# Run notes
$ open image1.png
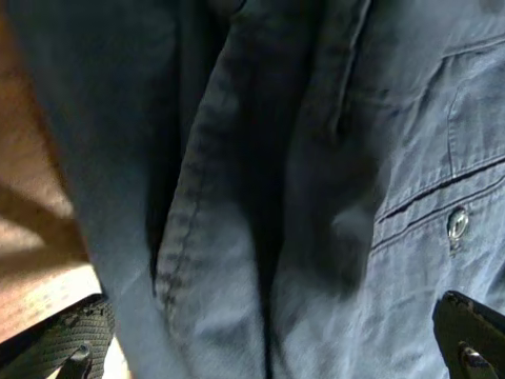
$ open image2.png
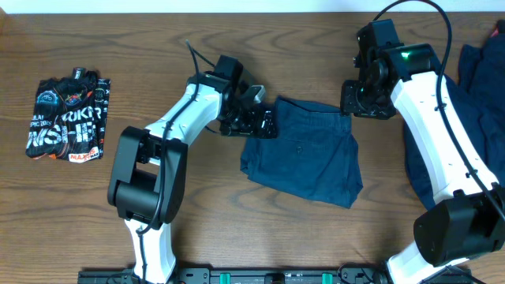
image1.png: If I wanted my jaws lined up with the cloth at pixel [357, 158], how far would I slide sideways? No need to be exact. 1 in right
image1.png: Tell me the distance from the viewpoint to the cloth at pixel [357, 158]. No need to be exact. 4 in
